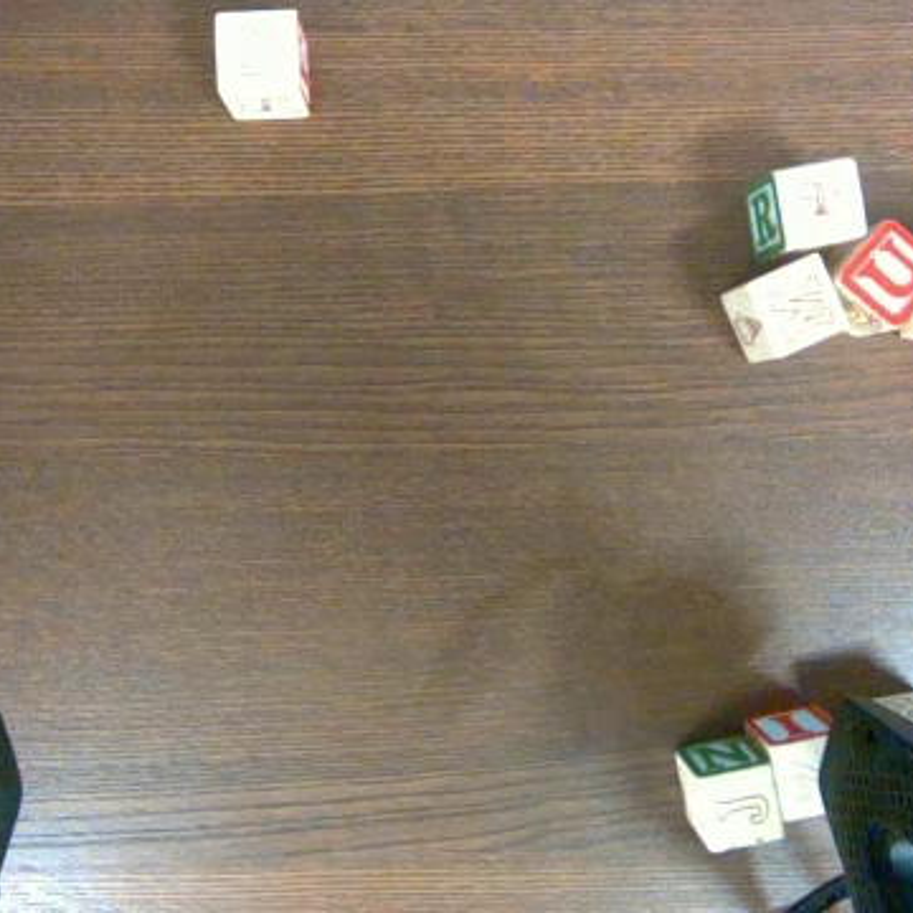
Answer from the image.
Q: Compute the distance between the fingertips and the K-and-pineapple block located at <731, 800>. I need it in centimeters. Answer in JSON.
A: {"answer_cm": 26.4}
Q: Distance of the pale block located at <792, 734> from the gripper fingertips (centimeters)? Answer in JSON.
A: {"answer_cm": 27.9}
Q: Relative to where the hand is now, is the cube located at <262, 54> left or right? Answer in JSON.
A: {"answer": "left"}
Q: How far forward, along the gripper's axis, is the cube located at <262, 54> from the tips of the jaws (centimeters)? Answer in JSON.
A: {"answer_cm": 26.5}
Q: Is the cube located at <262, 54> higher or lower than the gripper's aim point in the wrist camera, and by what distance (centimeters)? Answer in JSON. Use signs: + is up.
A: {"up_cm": 7.3}
